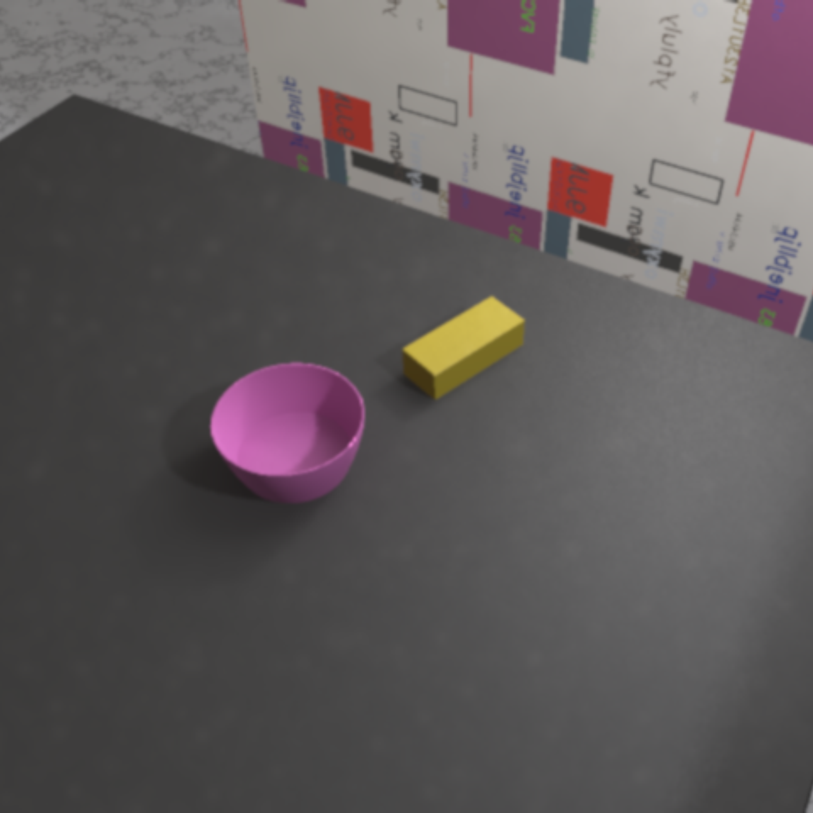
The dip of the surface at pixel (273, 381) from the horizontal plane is 78°.
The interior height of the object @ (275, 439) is 45 millimetres.
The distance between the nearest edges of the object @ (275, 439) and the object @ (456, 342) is 72 millimetres.
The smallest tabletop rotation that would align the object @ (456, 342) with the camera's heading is 52°.
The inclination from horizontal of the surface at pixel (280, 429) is 0°.
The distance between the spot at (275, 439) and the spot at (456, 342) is 176 millimetres.
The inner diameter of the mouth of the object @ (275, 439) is 116 millimetres.
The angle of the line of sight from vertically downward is 43°.
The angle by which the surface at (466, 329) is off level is 0°.
